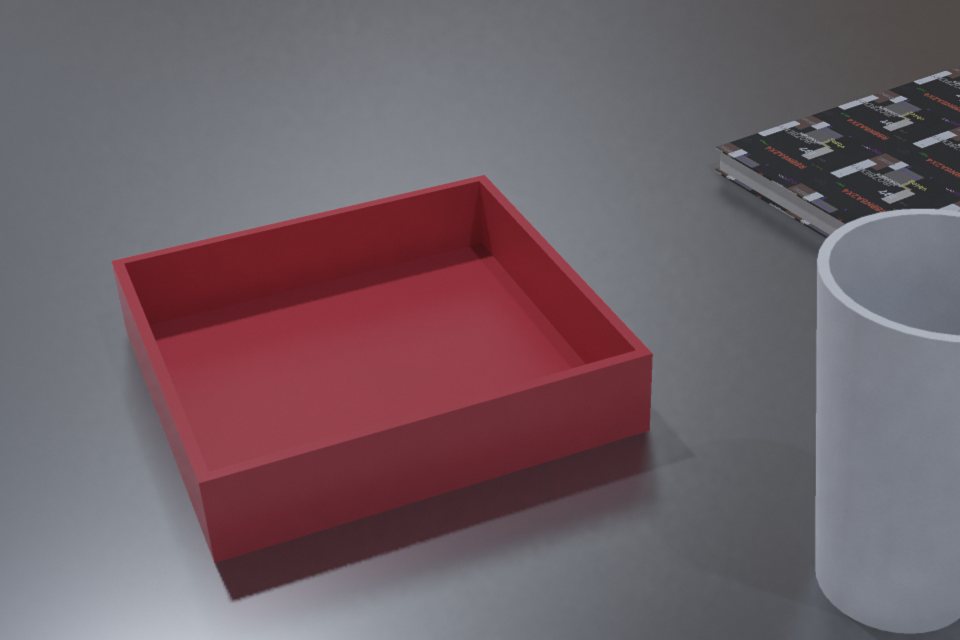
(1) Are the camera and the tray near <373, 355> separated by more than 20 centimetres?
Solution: yes
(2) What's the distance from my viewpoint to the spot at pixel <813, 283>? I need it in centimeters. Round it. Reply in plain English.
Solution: From the viewpoint of this photo, the spot at pixel <813, 283> is 57 centimetres away.
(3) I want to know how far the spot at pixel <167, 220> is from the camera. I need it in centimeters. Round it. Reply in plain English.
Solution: The spot at pixel <167, 220> lies at roughly 63 centimetres from the camera.
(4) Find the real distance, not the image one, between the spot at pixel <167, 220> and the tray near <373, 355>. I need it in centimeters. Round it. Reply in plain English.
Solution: Taking depth into account, the spot at pixel <167, 220> and the tray near <373, 355> are 15 centimetres apart.
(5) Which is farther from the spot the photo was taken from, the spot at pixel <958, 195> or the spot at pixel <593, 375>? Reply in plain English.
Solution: Comparing the spot at pixel <958, 195> with the spot at pixel <593, 375>, the object at greater depth is the spot at pixel <958, 195>.
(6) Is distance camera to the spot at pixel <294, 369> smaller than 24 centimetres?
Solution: no
